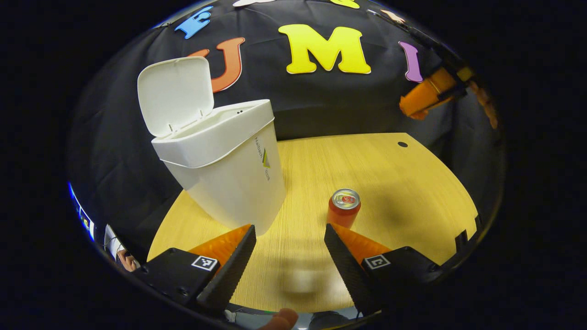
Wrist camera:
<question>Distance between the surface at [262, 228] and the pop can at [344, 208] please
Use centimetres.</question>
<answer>It's about 18 centimetres.</answer>
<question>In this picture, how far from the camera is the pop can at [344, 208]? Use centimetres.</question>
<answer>I'd estimate 22 centimetres.</answer>
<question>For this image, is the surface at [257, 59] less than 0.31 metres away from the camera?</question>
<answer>No</answer>
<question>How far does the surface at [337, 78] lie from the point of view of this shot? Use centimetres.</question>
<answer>Depth: 43 centimetres.</answer>
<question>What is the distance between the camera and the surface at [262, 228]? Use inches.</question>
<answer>It's about 12 inches away.</answer>
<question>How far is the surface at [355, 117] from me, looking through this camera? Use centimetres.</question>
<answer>Around 56 centimetres.</answer>
